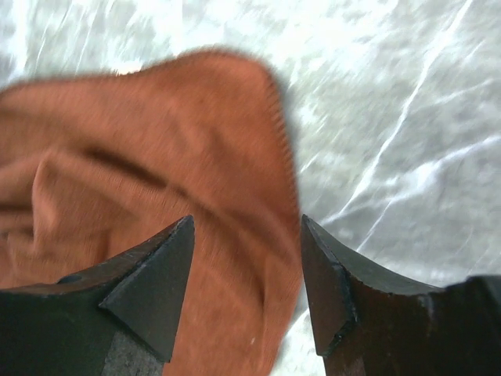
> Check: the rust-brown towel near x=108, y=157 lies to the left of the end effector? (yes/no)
yes
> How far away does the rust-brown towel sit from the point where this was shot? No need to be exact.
18 cm
